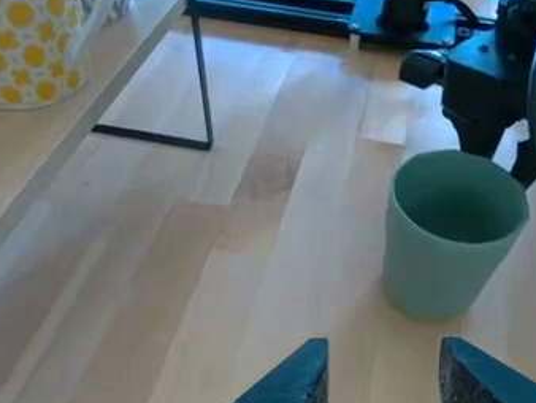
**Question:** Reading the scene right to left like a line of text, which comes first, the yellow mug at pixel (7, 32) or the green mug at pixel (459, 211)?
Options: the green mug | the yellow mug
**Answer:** the green mug

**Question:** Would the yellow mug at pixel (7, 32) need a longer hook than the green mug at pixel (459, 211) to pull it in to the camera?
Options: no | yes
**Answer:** no

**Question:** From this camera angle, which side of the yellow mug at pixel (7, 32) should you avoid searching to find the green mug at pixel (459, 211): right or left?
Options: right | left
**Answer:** left

